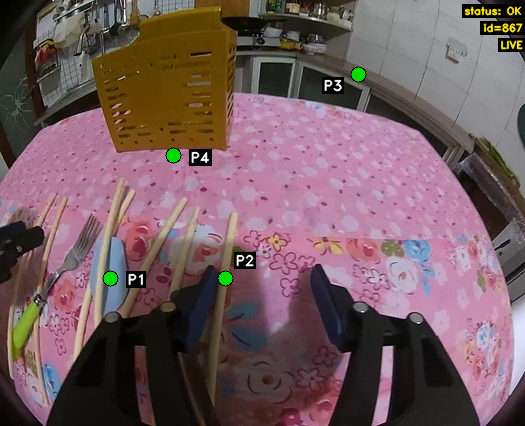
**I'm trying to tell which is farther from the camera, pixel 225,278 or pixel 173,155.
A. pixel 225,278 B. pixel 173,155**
B

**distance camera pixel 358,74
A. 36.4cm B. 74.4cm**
B

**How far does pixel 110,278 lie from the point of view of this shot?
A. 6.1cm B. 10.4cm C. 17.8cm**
B

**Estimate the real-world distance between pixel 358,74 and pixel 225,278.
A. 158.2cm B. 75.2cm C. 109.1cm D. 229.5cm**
C

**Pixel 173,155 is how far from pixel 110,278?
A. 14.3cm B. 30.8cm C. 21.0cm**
A

